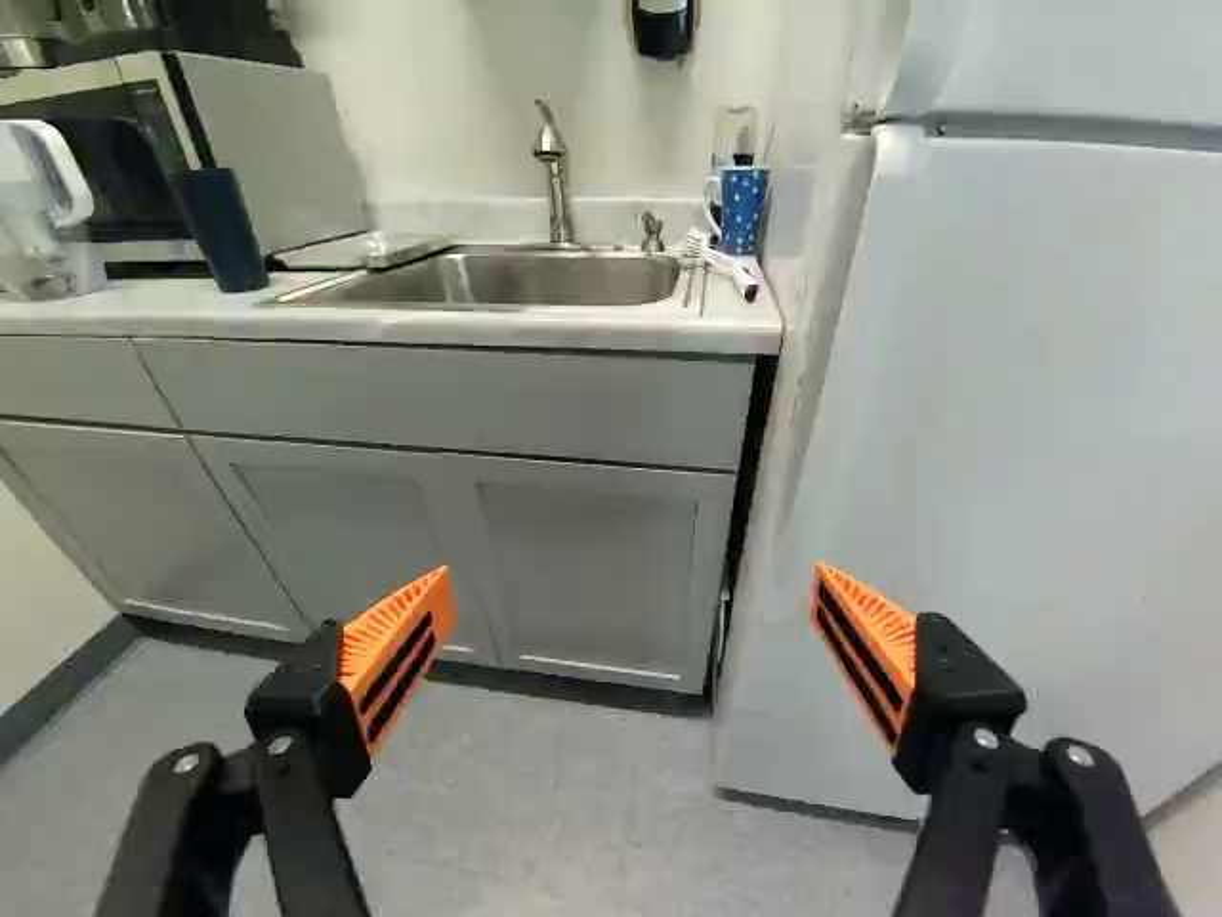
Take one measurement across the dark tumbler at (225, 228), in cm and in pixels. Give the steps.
True size ≈ 7.8 cm
Opposite edges: (195, 239), (249, 220)
Apparent size = √((249 - 195)² + (239 - 220)²) = 57 px
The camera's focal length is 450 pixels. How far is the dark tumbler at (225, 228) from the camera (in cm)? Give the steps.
Distance = focal length × true size / apparent size = 450 × 7.8 / 57 = 61.6 cm
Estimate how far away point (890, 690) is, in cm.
12.5
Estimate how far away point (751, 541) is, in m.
0.63
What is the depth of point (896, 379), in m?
0.38
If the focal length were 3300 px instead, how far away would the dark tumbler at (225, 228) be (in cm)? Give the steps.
Distance = focal length × true size / apparent size = 3300 × 7.8 / 57 = 451.6 cm
